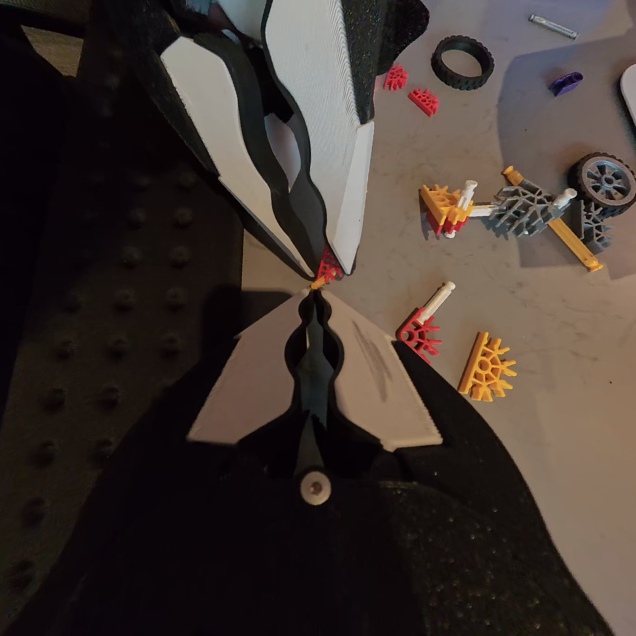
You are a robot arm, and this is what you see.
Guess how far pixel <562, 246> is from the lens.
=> approx. 175 millimeters
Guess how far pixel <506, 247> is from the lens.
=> approx. 171 millimeters
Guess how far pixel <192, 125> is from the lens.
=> approx. 107 millimeters
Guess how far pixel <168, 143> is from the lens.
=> approx. 145 millimeters
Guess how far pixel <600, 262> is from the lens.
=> approx. 174 millimeters
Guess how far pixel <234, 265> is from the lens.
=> approx. 143 millimeters
